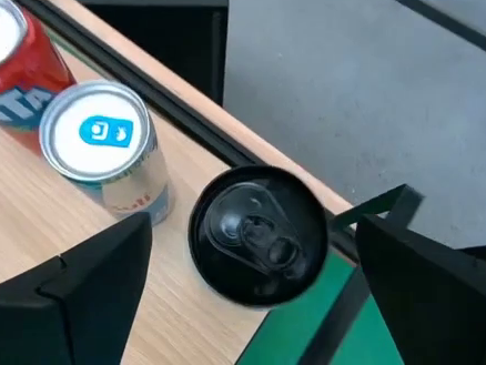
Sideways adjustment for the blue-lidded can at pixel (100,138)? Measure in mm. left: 68
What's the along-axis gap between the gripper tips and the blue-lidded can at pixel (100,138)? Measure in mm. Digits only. 69
